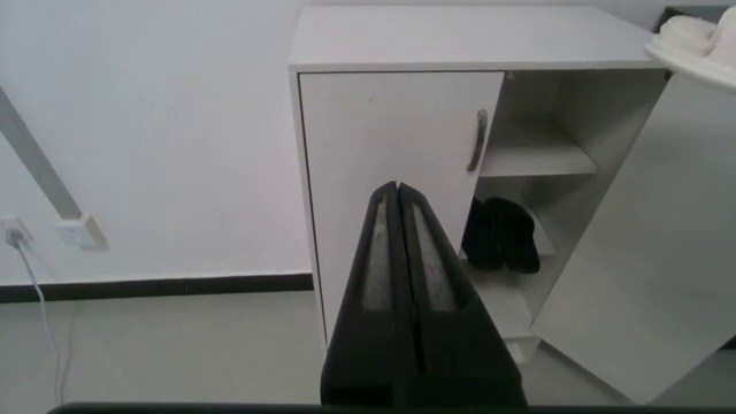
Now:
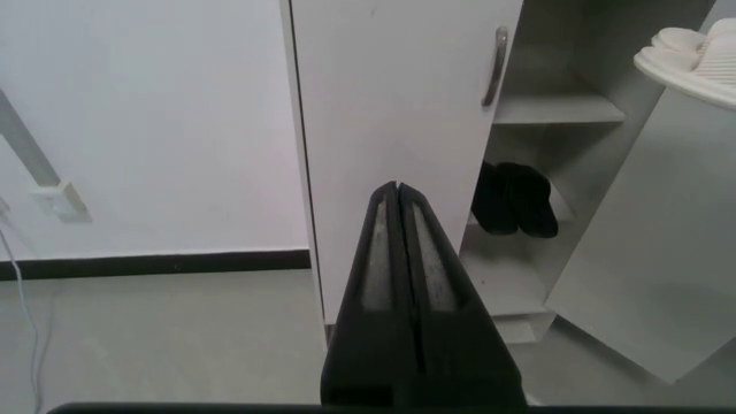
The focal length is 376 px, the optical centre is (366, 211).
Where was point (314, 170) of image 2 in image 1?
[319, 224]
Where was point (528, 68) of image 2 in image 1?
[514, 116]
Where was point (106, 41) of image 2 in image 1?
[129, 96]
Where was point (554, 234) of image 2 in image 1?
[537, 269]
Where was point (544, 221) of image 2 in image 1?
[527, 258]
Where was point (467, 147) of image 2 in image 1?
[455, 203]
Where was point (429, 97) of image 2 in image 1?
[420, 165]
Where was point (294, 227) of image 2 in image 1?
[298, 251]
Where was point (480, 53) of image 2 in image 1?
[464, 131]
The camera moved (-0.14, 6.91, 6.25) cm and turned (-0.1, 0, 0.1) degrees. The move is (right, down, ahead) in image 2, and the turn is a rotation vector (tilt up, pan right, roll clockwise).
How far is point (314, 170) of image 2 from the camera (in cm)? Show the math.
In image 1: (319, 224)
Lens distortion: small
Without the rotation = (319, 224) rotated by (0.1, 0, -0.1) degrees = (319, 223)
Disparity in y = 223 - 170 = 53 px
Pixels from centre = 223 - 211 = 12 px
Depth = (focal length × move down - pixels from centre × move ahead) / disparity = (376 × 6.91 - 12 × 6.25) / 53 = (2598.16 - 75) / 53 = 2523.16 / 53 = 47.6 cm
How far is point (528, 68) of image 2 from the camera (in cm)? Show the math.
In image 1: (514, 116)
Lens distortion: small
Without the rotation = (514, 116) rotated by (0.1, 0, -0.1) degrees = (514, 115)
Disparity in y = 115 - 68 = 47 px
Pixels from centre = 115 - 211 = -96 px
Depth = (focal length × move down - pixels from centre × move ahead) / disparity = (376 × 6.91 - (-96) × 6.25) / 47 = (2598.16 - (-600)) / 47 = 3198.16 / 47 = 68.0 cm
